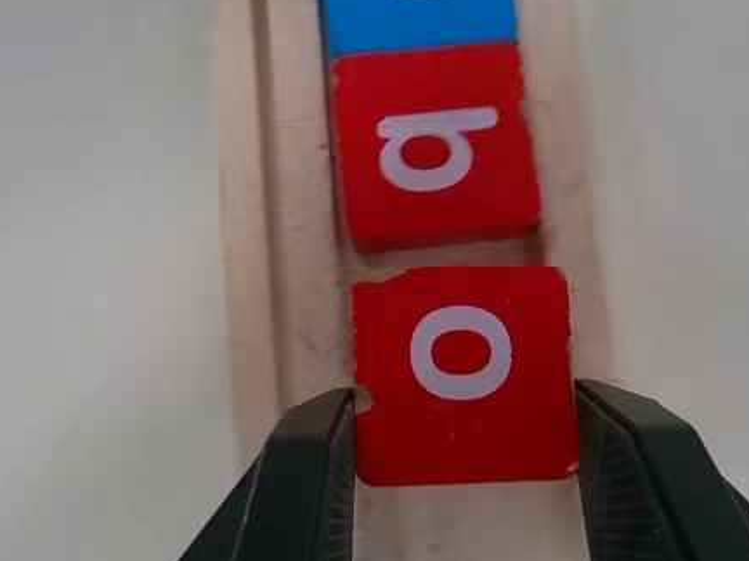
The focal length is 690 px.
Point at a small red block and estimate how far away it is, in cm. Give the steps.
Pixel: (462, 348)
Edge pixels: (460, 266), (469, 483)
Size in pixels = sqrt((469 - 460)**2 + (483 - 266)**2) = 217 px
Physical size ~ 3.1 cm
Depth = focal length * physical size / size in pixels = 690 * 3.1 / 217 = 9.9 cm
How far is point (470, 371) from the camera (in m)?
0.097
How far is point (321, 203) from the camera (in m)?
0.115
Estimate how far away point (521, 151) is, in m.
0.110
